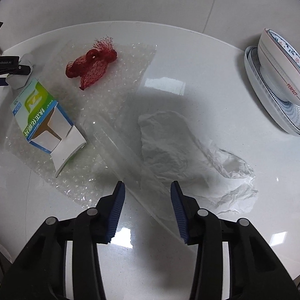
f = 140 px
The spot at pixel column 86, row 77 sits 148 millimetres from the camera.
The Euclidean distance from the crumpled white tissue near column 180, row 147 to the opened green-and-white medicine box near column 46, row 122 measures 138 millimetres.
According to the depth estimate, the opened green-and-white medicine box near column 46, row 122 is 103 millimetres from the camera.
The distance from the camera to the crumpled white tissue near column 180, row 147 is 152 millimetres.
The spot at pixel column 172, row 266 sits 124 millimetres from the camera.
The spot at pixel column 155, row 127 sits 156 millimetres from the camera.
